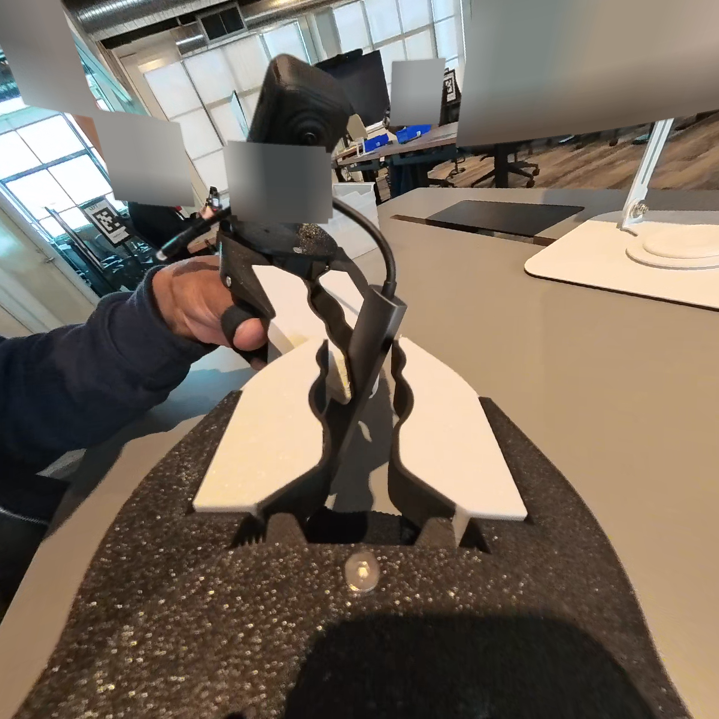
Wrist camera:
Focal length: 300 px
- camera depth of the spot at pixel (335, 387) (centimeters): 15
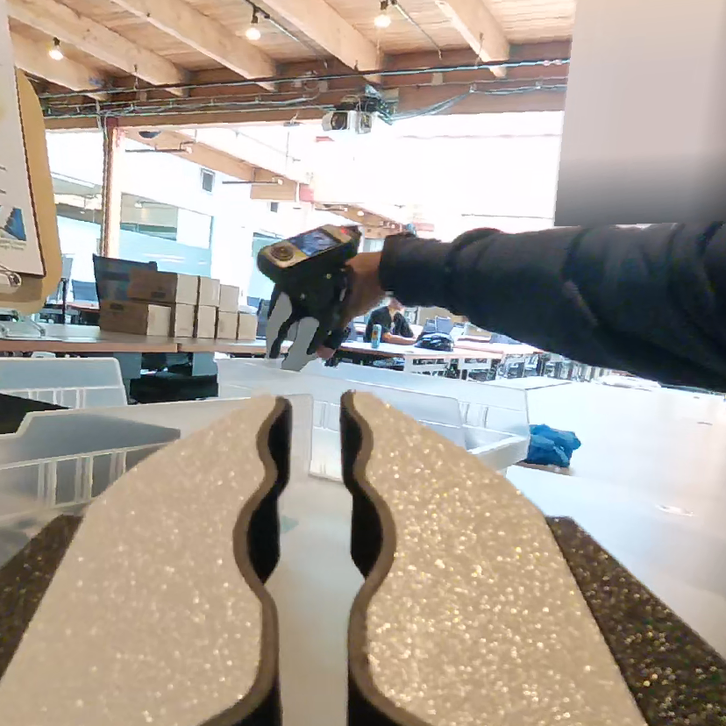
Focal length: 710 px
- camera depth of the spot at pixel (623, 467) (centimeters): 99
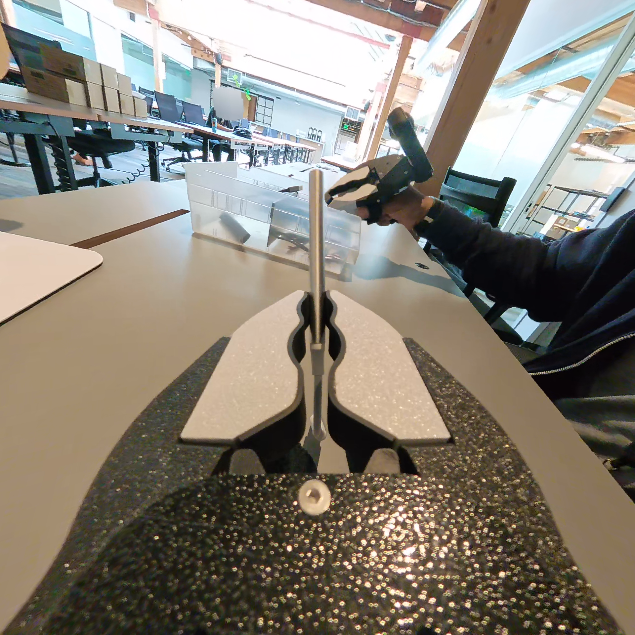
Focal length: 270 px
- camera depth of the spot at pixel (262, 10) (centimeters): 484
